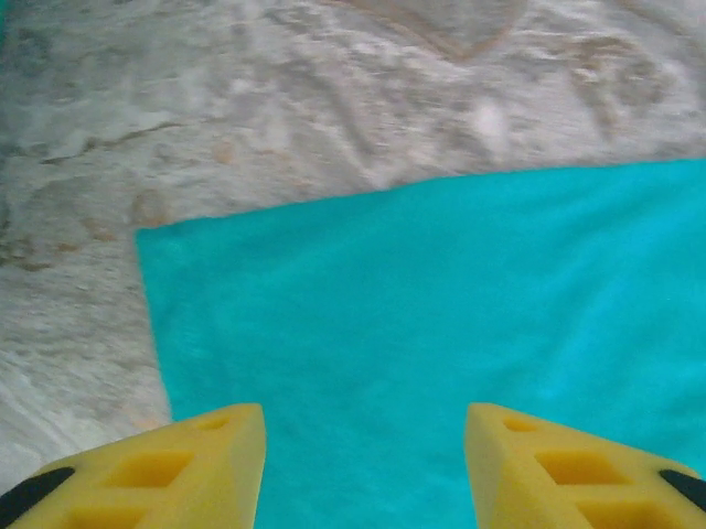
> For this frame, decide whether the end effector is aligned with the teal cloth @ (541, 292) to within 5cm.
No
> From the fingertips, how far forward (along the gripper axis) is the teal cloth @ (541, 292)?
9.0cm
